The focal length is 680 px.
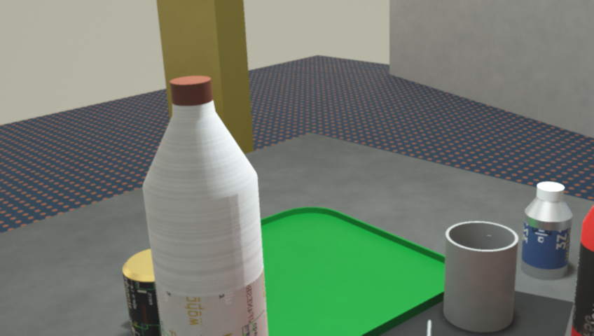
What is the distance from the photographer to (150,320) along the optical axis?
625 millimetres

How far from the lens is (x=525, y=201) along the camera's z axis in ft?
3.431

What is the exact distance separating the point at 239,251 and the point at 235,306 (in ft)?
0.146

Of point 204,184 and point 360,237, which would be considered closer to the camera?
point 204,184

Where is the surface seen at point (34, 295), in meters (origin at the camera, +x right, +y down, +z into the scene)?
(-0.326, 0.158, 0.839)

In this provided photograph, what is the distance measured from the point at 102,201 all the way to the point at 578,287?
758 millimetres

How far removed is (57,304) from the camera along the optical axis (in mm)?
814

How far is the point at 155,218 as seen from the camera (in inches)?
19.66

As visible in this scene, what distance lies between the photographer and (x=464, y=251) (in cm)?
69.6

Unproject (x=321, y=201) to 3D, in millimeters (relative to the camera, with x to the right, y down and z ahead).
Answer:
(40, 54, 1083)

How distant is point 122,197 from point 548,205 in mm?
686

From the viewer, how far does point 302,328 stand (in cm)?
73.4

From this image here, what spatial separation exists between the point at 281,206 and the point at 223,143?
58.0cm

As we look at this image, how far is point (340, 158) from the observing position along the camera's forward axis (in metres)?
1.283

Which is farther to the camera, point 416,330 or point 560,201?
point 560,201

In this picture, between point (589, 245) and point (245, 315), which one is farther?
point (589, 245)

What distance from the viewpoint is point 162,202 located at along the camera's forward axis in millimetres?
489
